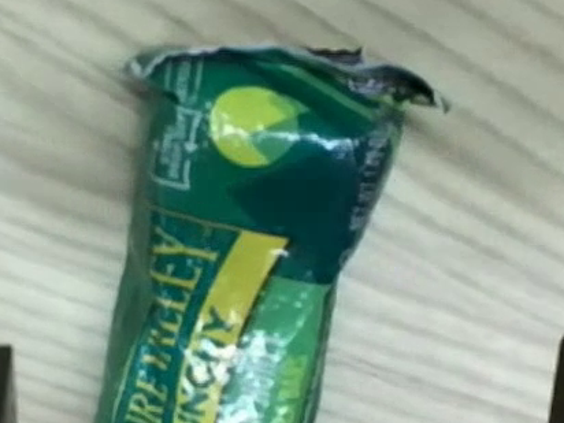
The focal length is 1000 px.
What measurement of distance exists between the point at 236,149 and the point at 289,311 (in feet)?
0.096

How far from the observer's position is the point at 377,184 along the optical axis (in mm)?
172

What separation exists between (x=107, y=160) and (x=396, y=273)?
0.196 feet

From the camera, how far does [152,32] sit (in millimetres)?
183

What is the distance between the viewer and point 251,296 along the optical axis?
0.172 meters

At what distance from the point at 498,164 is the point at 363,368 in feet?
0.156

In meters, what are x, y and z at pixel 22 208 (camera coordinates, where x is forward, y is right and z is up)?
(0.191, -0.051, 0.001)

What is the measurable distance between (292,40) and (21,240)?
0.065 meters

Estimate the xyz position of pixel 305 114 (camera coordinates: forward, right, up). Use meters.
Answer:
(0.167, 0.003, 0.016)

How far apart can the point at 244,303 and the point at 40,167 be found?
50mm

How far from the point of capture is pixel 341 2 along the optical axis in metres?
0.183

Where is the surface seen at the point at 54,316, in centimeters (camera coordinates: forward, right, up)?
(19.9, -4.6, -2.1)

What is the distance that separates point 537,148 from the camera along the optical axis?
0.194 meters

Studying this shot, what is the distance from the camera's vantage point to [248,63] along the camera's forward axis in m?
0.168

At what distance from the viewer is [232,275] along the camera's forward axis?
0.171 m

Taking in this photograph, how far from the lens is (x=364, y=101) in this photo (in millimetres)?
169

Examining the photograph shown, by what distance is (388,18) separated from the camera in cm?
18.5
